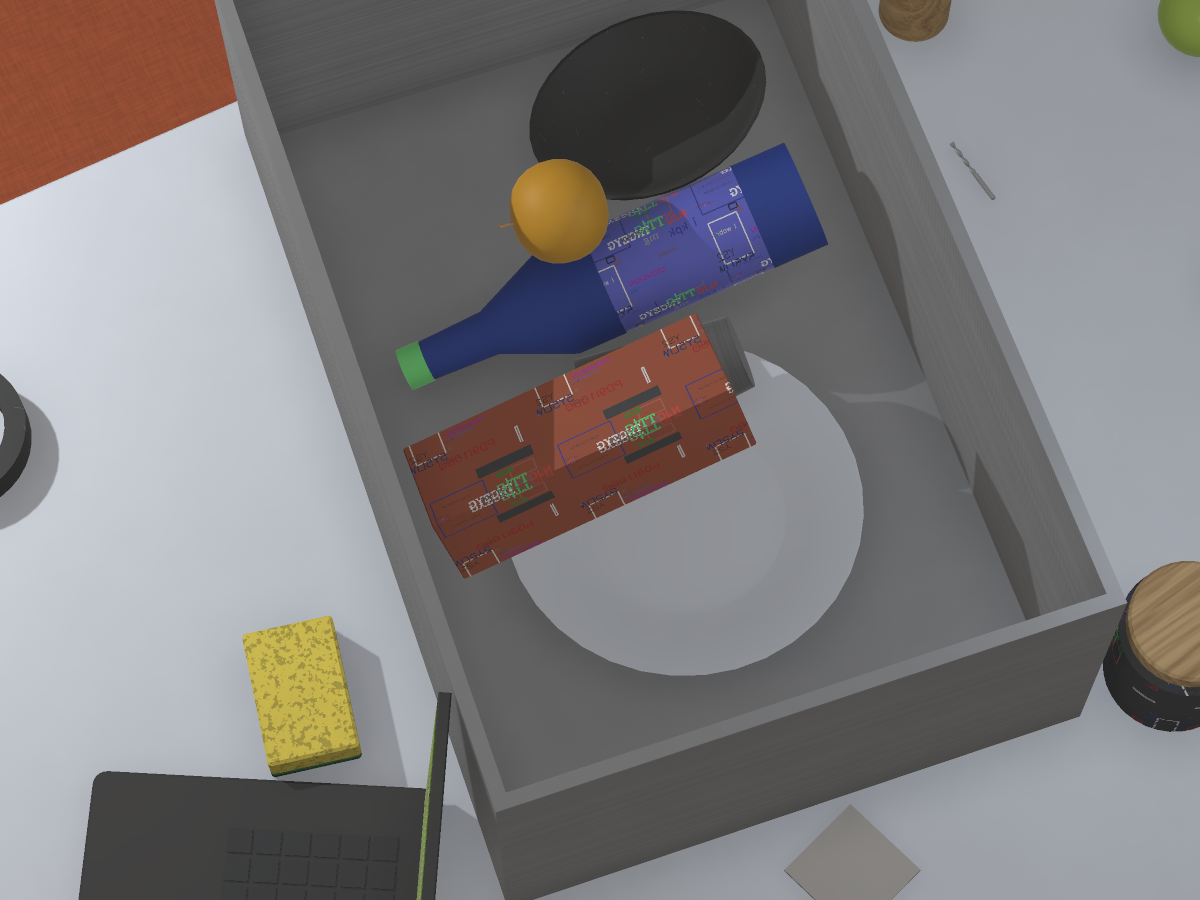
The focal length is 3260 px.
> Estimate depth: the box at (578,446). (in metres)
2.08
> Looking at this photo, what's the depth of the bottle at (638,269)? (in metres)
2.19
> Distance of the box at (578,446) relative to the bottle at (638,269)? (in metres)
0.17
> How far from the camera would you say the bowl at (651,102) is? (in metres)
2.31
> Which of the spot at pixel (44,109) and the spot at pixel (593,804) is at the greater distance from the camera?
spot at pixel (44,109)
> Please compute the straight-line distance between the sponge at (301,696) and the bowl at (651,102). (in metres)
0.50
